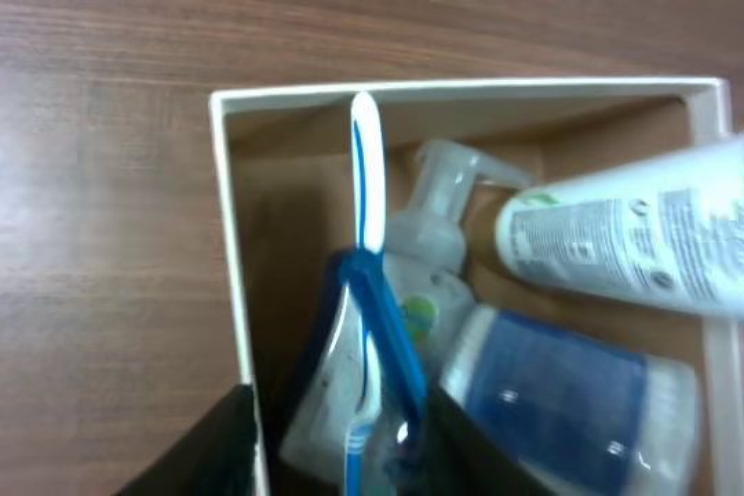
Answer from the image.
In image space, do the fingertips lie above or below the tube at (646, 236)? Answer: Below.
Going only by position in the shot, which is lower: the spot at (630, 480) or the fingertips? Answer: The spot at (630, 480).
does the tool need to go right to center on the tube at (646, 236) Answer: Yes.
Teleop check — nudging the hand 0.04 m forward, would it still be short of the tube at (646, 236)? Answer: Yes.
